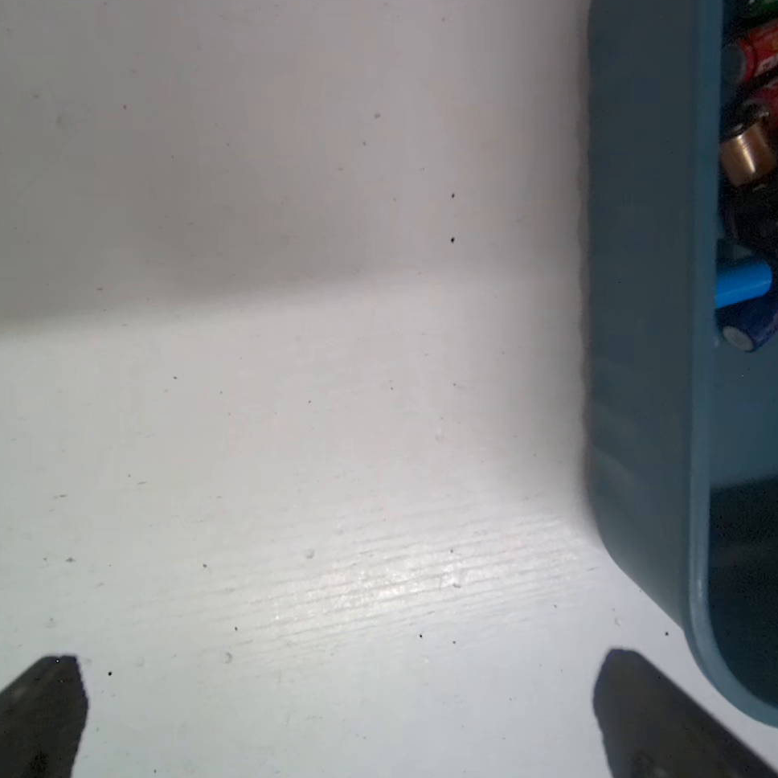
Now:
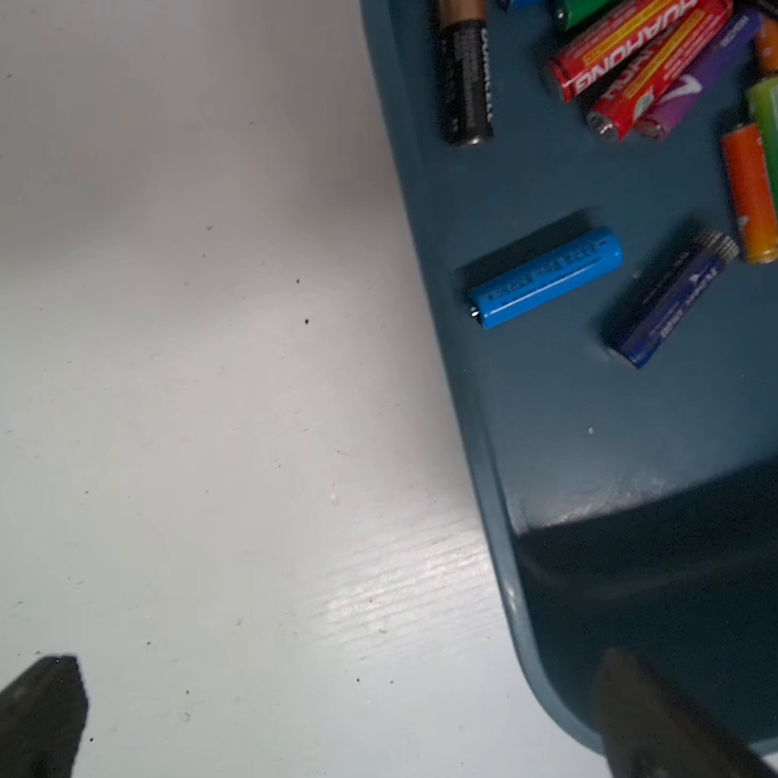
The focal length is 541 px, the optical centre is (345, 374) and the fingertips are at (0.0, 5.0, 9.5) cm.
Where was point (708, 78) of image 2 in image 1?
out of view
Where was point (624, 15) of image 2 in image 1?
out of view
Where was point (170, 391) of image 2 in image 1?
[294, 283]
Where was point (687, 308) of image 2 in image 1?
out of view
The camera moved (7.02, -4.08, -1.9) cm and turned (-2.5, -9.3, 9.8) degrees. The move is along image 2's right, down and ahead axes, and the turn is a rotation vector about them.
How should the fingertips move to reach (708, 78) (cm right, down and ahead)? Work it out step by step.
Same point in image 1: out of view, so can't triangulate
Estimated depth ≈ 16.9 cm
Right of the camera ≈ 11.4 cm
Down from the camera ≈ -8.7 cm
From the fingertips = (right, down, depth) - fingertips = (11.4, -8.7, 16.9) - (0.0, 5.0, 9.5) = (11.4, -13.7, 7.4) cm
Between the fingers? no
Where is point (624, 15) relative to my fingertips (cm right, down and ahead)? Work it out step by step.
Same point in image 1: out of view, so can't triangulate
Estimated depth ≈ 15.9 cm
Right of the camera ≈ 8.2 cm
Down from the camera ≈ -9.9 cm
From the fingertips = (right, down, depth) - fingertips = (8.2, -9.9, 15.9) - (0.0, 5.0, 9.5) = (8.2, -14.9, 6.4) cm
Between the fingers? no
